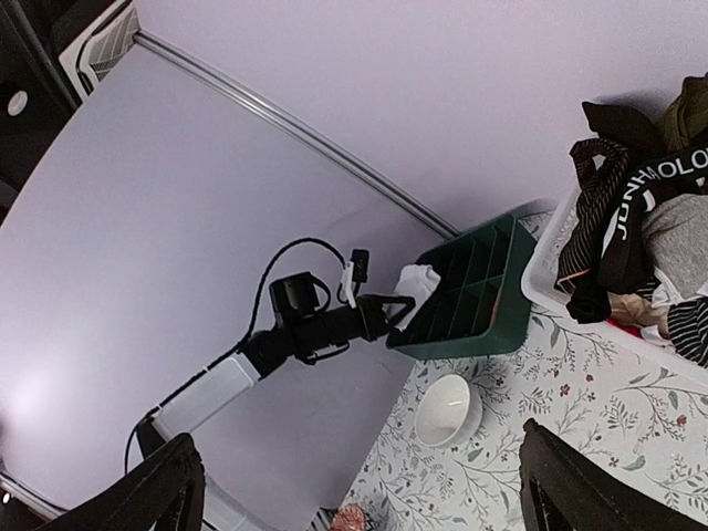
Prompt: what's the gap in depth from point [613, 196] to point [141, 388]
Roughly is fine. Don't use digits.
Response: Thirty-three centimetres.

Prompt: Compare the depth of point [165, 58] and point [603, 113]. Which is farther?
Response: Point [165, 58].

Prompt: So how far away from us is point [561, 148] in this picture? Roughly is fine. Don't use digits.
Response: Fifty centimetres.

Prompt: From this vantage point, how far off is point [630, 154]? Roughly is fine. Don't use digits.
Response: Thirty-one centimetres.

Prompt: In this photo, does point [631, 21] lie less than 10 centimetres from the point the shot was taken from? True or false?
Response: False.

